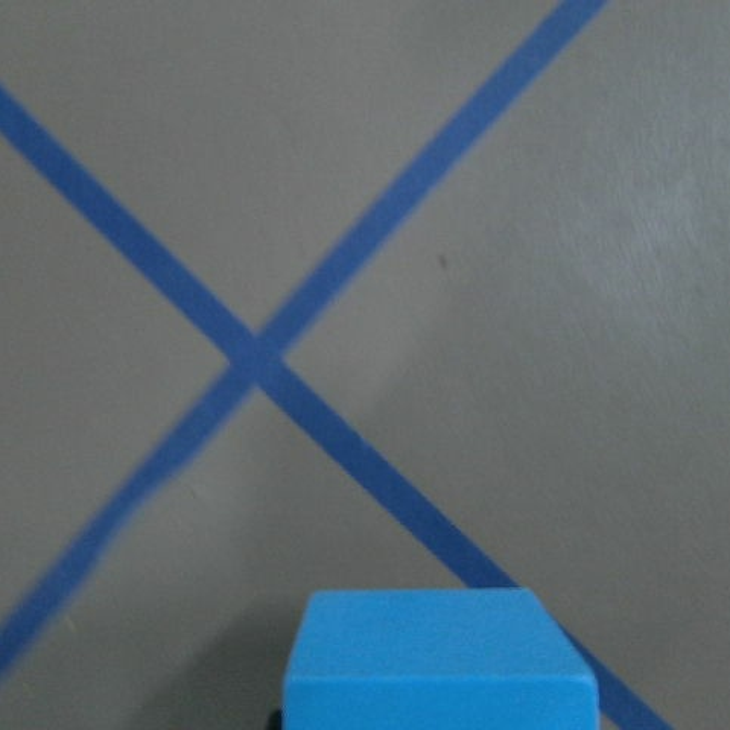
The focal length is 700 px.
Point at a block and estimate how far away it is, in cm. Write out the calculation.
Location: (382, 660)
Edge pixels: (289, 659), (581, 659)
Size in pixels = 581 - 289 = 292 px
Real size ~ 5.1 cm
Depth = focal length * real size / size in pixels = 700 * 5.1 / 292 = 12.2 cm
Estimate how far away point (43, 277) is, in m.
0.202
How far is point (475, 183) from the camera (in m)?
0.203
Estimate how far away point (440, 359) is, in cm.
20.0
